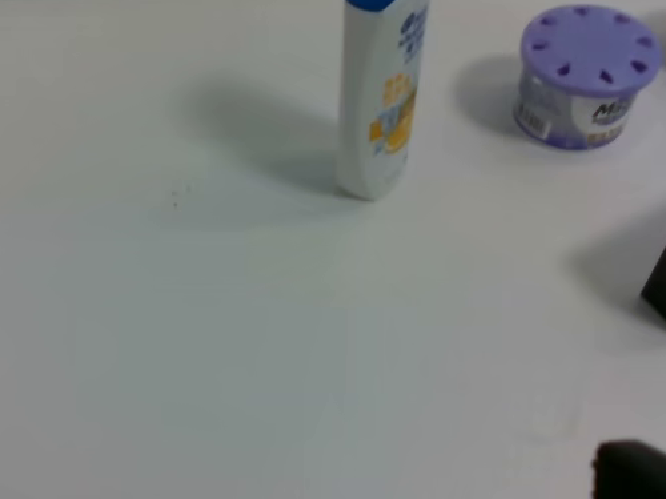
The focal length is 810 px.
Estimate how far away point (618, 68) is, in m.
0.443
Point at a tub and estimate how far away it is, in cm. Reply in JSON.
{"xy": [589, 76], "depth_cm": 44.2}
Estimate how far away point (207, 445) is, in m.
0.373
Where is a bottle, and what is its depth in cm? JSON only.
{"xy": [382, 89], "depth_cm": 39.8}
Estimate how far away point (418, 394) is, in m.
0.385
